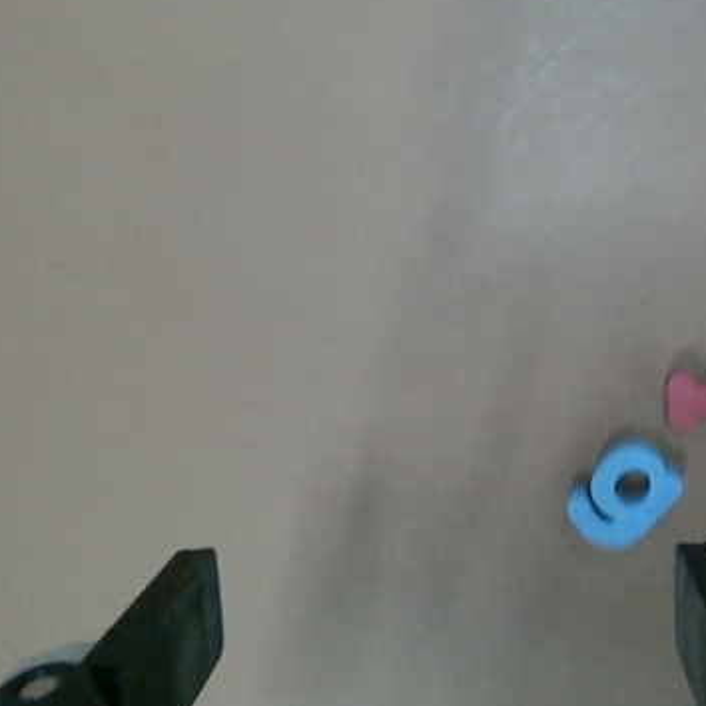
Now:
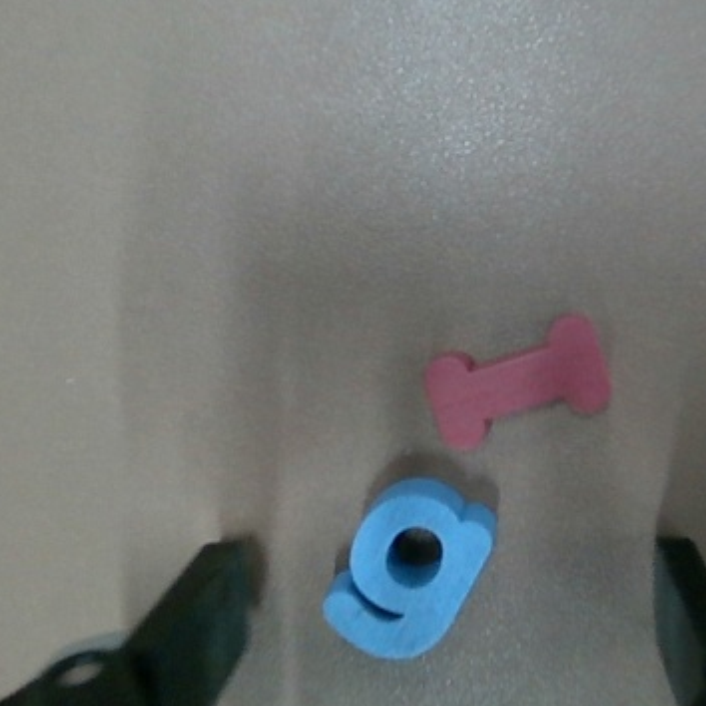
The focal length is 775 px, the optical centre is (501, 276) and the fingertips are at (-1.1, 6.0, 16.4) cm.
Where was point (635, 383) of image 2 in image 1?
out of view
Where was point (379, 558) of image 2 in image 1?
[610, 483]
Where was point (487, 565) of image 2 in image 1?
[676, 504]
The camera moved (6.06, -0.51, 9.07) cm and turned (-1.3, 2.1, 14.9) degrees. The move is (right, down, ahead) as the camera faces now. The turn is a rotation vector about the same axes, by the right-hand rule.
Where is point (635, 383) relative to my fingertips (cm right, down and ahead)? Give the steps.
Same point in image 1: out of view, so can't triangulate
Estimated depth: about 14.4 cm
Right of the camera = (x - centre x) * depth / focal length = (635 - 501) * 14.4 / 775 = 2.5 cm
Down from the camera = (y - centre y) * depth / focal length = (383 - 276) * 14.4 / 775 = 2.0 cm
From the fingertips = (right, down, depth) - fingertips = (2.5, 2.0, 14.4) - (-1.1, 6.0, 16.4) = (3.6, -4.0, -2.0) cm
Between the fingers? no
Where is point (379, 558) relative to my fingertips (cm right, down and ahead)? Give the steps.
Same point in image 1: (610, 483)
Lens distortion: small
Without the rotation = (610, 483) rotated by (1.3, -2.1, -14.9) degrees = (628, 432)
Parallax in x = 628 - 379 = 249 px
Pixels from centre = 628 - 501 = 127 px
Depth = (focal length * move right - pixels from centre * move ahead) / parallax = (775 * 6.06 - 127 * 9.07) / 249 = (4696.5 - 1151.89) / 249 = 3544.61 / 249 = 14.2 cm
Right of the camera = (x - centre x) * depth / focal length = (379 - 501) * 14.2 / 775 = -2.2 cm
Down from the camera = (y - centre y) * depth / focal length = (558 - 276) * 14.2 / 775 = 5.2 cm
From the fingertips = (right, down, depth) - fingertips = (-2.2, 5.2, 14.2) - (-1.1, 6.0, 16.4) = (-1.1, -0.8, -2.2) cm
Between the fingers? yes
